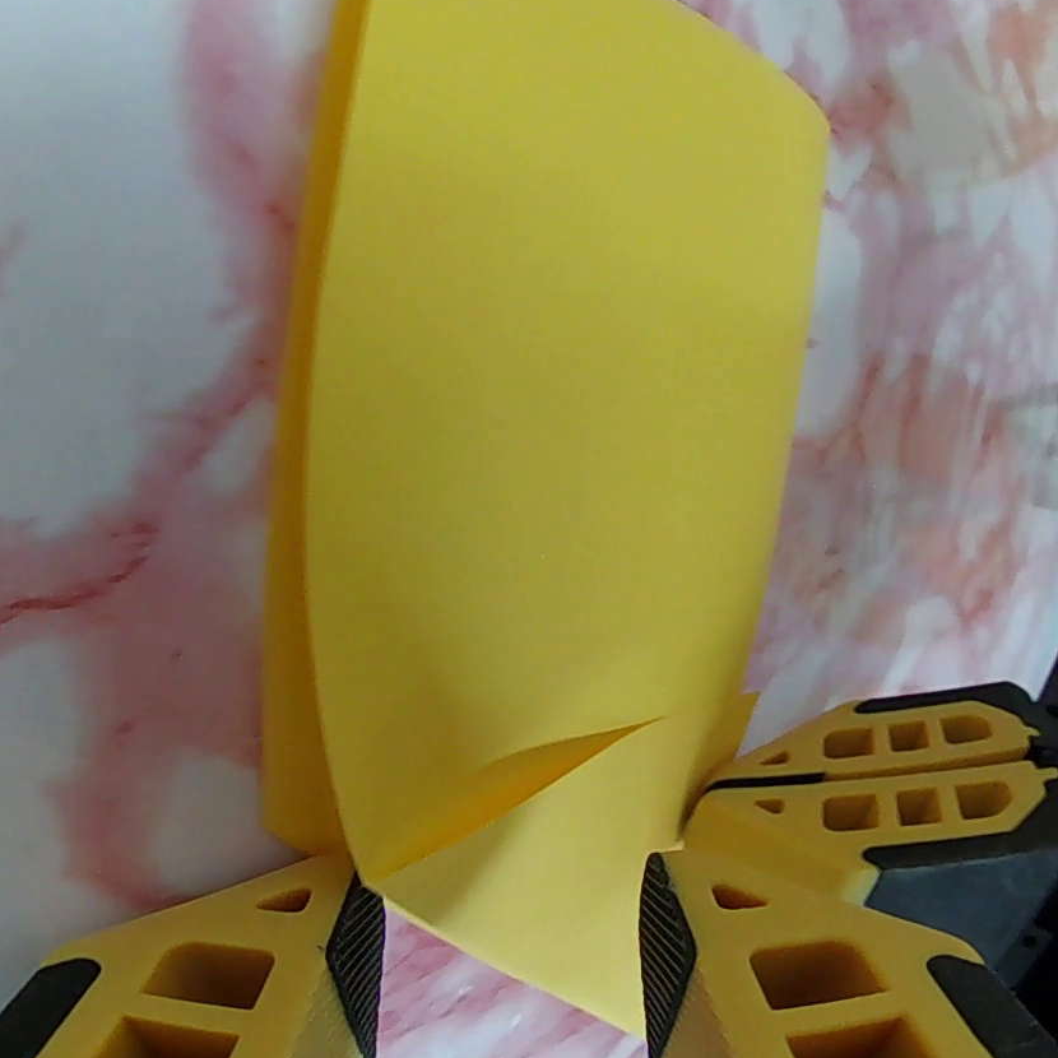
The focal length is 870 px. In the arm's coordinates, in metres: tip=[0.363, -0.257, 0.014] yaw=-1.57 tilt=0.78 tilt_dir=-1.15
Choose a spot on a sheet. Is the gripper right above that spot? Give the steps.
Sheet: pixel (541, 381)
Spot straight below the gripper: (427, 842)
Error right in the picture ≈ 0.019 m
Error up in the picture ≈ 0.054 m
Picture right, in the arm's axes = (cos(yaw), sin(yaw)) = (cos(-1.57), sin(-1.57)) = (0.001, -1.000)
Picture up, in the arm's axes = (-sin(yaw), cos(yaw)) = (1.000, 0.001)
Move = error right * picture right + error up * picture up = 0.019 * (0.001, -1.000) + 0.054 * (1.000, 0.001) = (0.054, -0.019) m
Goal = tip + move = (0.363, -0.257) + (0.054, -0.019) = (0.417, -0.276) m
Length of the move = sqrt(0.054^2 + (-0.019)^2) = 0.057 m
Lined up (within 0.02 m)? 0.057 >= 0.02, so no
